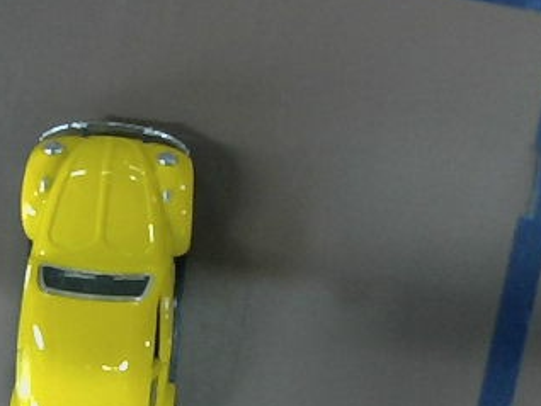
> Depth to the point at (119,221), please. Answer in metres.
About 0.20 meters.
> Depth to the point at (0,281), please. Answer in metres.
About 0.22 meters.
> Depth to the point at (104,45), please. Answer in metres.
About 0.21 meters.
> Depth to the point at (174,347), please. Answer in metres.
About 0.23 meters.
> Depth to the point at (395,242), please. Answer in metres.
About 0.23 meters.
